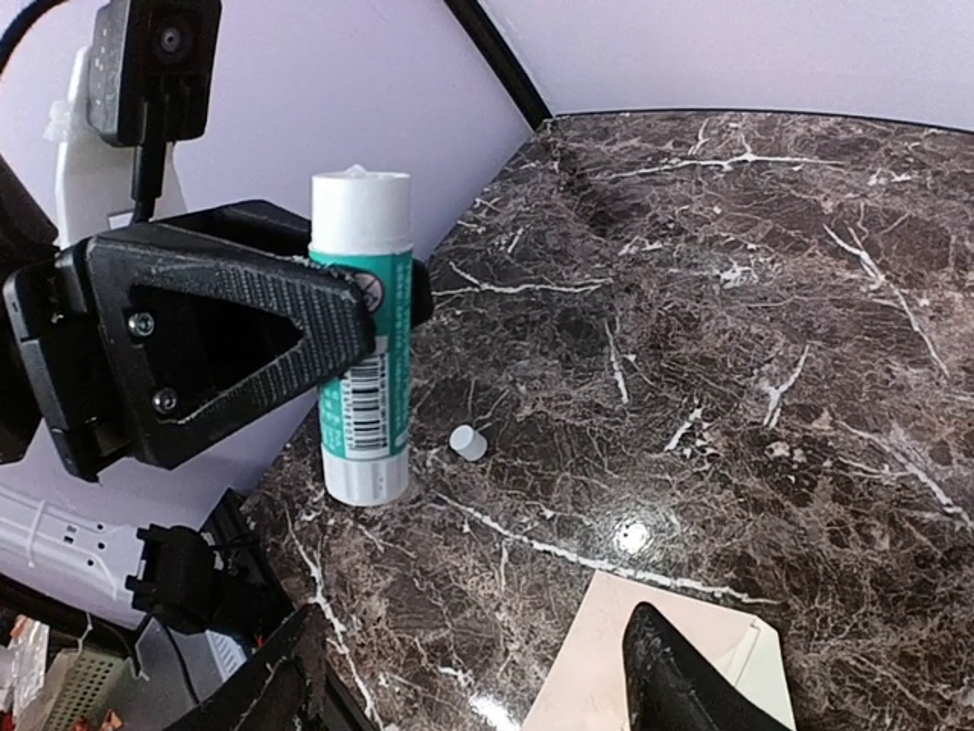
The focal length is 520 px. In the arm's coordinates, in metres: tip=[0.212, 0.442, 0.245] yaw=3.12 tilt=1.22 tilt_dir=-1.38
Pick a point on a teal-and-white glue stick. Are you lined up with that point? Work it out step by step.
Teal-and-white glue stick: at (359, 209)
Spot straight below the gripper: (685, 686)
Error right in the image ≈ 0.005 m, after correcting for the viewing angle (in raw pixels, the point is left of the landing spot)
Error up in the image ≈ 0.070 m
Image right, in the arm's axes = (cos(yaw), sin(yaw)) = (cos(3.12), sin(3.12)) = (-1.000, 0.022)
Image up, in the arm's axes = (-sin(yaw), cos(yaw)) = (-0.022, -1.000)
Move = error right × image right + error up × image up = 0.005 × (-1.000, 0.022) + 0.070 × (-0.022, -1.000) = (-0.007, -0.070) m
New position = tip + move = (0.212, 0.442) + (-0.007, -0.070) = (0.205, 0.372) m
Distance to move = √((-0.007)² + (-0.070)²) = 0.070 m
Lined up (within 0.02 m)? 0.070 ≥ 0.02, so no
